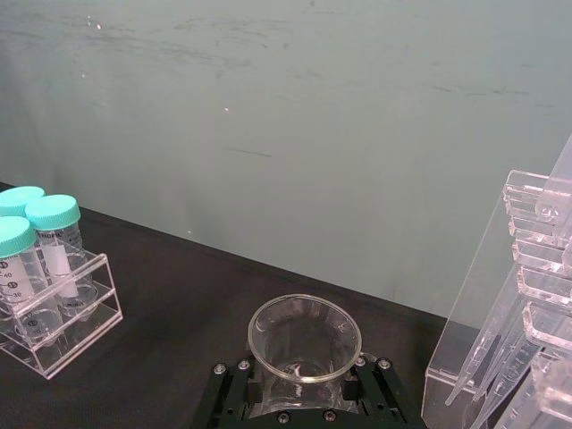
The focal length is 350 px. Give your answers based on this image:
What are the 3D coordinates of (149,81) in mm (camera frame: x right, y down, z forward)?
(-305, -303, 791)

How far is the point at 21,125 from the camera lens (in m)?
1.045

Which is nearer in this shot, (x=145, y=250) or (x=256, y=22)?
(x=145, y=250)

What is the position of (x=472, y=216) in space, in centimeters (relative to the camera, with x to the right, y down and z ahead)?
(35.8, 0.2, 66.7)

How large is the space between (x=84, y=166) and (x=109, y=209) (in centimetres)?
14.6

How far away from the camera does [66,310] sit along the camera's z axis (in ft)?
0.937

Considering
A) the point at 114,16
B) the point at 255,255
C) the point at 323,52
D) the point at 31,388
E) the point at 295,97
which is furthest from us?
the point at 255,255

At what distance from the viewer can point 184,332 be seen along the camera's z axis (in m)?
0.323

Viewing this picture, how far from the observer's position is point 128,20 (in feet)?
2.424

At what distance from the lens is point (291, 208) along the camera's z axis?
0.819 m

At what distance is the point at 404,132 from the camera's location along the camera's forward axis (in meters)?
0.636

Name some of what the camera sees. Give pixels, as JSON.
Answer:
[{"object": "tall clear acrylic stand", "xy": [528, 304]}]

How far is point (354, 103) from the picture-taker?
64.4 centimetres

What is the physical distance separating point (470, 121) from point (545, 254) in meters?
0.511

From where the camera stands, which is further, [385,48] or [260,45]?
[260,45]

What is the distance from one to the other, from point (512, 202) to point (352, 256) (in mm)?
643

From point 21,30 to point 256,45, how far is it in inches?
25.38

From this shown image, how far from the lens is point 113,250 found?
418 millimetres
